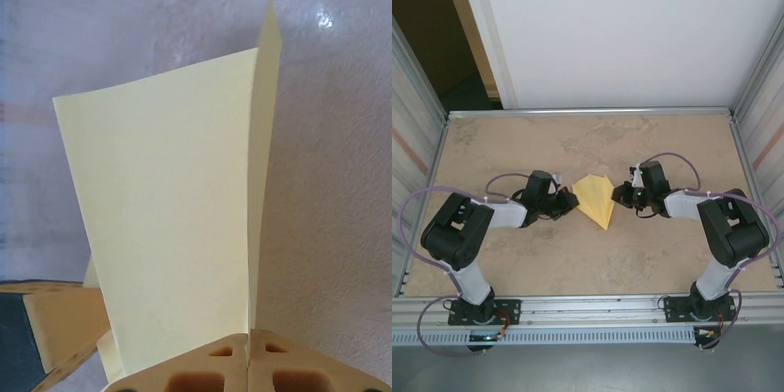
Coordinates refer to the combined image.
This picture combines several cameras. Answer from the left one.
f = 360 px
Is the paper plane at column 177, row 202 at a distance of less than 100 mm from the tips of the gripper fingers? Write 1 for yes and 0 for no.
1
